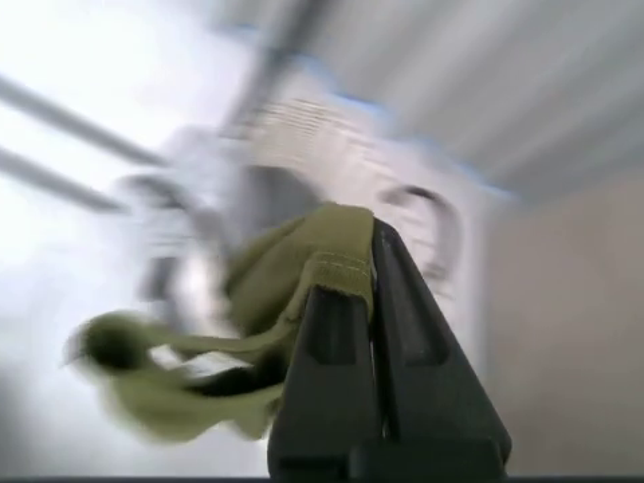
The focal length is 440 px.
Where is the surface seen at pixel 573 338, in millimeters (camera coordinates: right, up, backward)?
(608, -235, -1036)

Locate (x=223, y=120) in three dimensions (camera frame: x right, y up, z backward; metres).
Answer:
(-0.255, 0.314, -1.117)

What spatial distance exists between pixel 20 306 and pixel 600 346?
1.199 m

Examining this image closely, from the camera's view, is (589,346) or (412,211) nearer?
(412,211)

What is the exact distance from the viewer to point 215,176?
0.441m

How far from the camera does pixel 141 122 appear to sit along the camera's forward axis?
3.290 feet

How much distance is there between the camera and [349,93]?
51.95 inches

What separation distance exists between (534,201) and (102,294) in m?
1.195

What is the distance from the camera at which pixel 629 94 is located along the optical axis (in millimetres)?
1115

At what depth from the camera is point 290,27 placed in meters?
1.130

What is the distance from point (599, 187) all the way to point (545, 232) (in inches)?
7.08

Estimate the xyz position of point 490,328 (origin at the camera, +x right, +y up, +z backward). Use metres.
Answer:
(0.485, -0.249, -1.244)

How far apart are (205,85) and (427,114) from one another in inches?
25.30

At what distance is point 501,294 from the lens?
1264 mm

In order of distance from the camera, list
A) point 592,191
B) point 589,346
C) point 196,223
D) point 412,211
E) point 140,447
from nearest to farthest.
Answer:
point 196,223 < point 412,211 < point 140,447 < point 589,346 < point 592,191

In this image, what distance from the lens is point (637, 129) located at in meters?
1.191

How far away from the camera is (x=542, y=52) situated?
1.065 metres

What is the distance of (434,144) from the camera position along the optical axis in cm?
142.8

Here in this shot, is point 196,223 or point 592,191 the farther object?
point 592,191

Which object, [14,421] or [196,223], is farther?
[14,421]

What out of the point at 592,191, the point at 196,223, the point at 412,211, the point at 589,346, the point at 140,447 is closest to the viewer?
the point at 196,223

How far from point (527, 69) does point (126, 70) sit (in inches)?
39.54

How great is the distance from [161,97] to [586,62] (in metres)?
1.057
